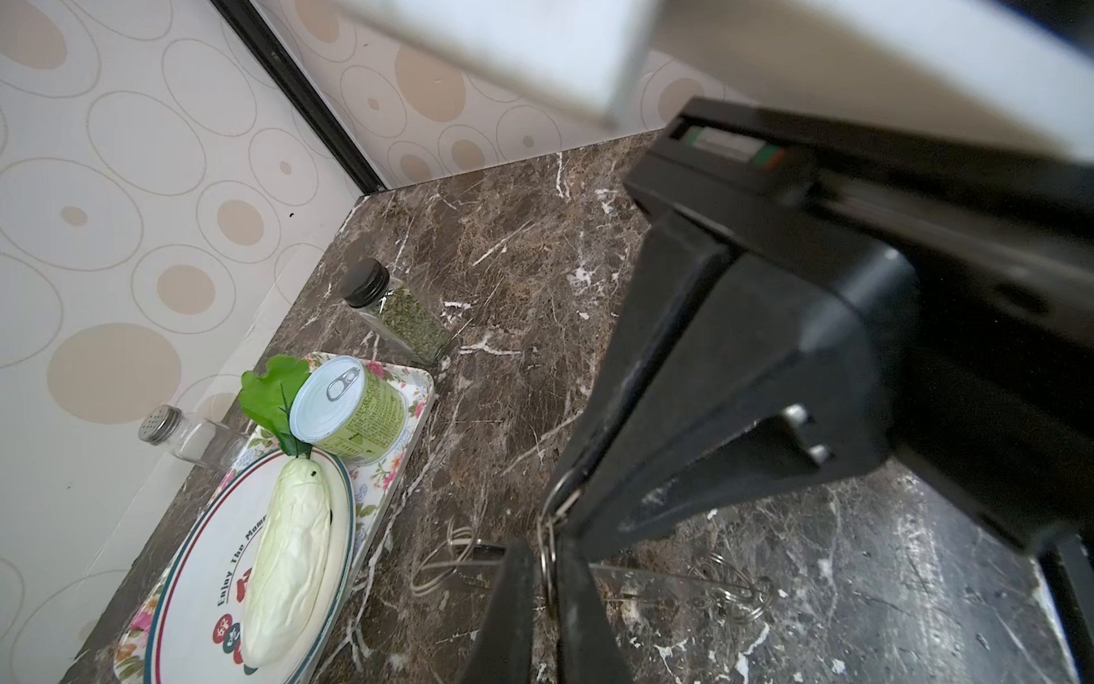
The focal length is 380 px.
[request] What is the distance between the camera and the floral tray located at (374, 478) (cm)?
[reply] Seen from the camera, the floral tray located at (374, 478) lies at a depth of 34.1 centimetres.
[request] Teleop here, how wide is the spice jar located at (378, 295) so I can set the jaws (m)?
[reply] Measured across, the spice jar located at (378, 295) comes to 0.048 metres.
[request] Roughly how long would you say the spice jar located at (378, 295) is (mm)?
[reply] The true length of the spice jar located at (378, 295), not its pixel size, is 115 millimetres.
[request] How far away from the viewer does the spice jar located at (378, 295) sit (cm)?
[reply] The z-distance from the camera to the spice jar located at (378, 295) is 32.5 centimetres.
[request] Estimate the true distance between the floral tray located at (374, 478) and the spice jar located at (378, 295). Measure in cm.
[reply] A straight line from the floral tray located at (374, 478) to the spice jar located at (378, 295) would be 15.2 centimetres long.
